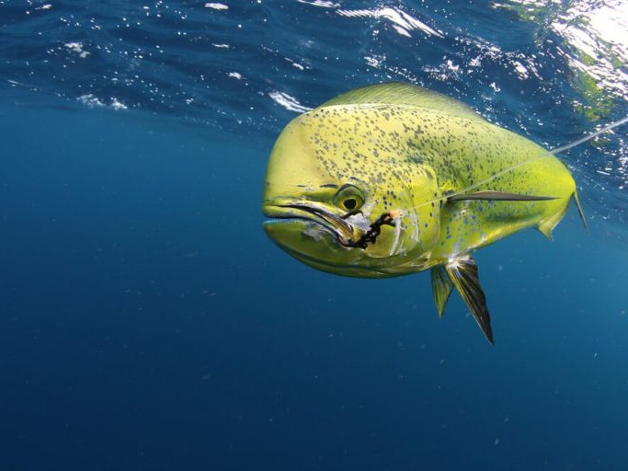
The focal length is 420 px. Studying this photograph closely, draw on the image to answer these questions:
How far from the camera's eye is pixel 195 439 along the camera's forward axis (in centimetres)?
1834

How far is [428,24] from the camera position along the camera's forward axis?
11259 millimetres

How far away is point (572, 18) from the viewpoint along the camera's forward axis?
8.89 meters

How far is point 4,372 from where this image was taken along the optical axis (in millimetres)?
23493

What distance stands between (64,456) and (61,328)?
13616 millimetres

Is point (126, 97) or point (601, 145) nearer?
point (601, 145)

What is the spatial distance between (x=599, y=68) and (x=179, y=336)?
91.2 feet

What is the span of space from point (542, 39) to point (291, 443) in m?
18.9

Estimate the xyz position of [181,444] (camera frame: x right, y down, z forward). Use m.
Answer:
(-5.65, 8.94, 17.93)

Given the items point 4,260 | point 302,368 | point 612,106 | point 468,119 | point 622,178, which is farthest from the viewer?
point 4,260

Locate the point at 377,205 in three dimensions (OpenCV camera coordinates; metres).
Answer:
(0.27, -0.13, 1.75)

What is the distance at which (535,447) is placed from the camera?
26.3 m

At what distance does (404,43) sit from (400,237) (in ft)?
41.4

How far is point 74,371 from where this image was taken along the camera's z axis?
23.4 meters

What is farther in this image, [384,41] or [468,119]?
[384,41]

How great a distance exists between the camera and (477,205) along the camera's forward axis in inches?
84.9

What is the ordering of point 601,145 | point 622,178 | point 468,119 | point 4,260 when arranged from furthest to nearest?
point 4,260 → point 622,178 → point 601,145 → point 468,119

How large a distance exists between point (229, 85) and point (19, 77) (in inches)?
628

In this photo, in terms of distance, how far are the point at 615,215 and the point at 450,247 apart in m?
33.4

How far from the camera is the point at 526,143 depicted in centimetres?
256

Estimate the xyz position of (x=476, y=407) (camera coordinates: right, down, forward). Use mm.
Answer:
(11890, 12578, 30280)

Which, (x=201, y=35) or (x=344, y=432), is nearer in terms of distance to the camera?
(x=201, y=35)

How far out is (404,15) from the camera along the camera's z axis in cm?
1115
